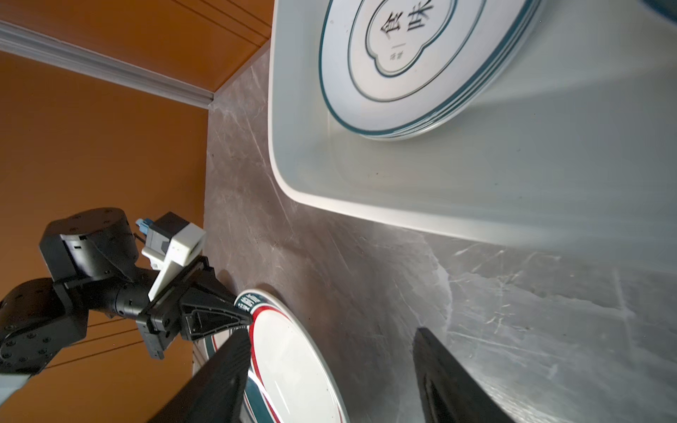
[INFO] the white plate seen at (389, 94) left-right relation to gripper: Right
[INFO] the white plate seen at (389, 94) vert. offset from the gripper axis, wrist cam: Up 3 inches
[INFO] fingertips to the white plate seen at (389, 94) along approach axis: 7 inches
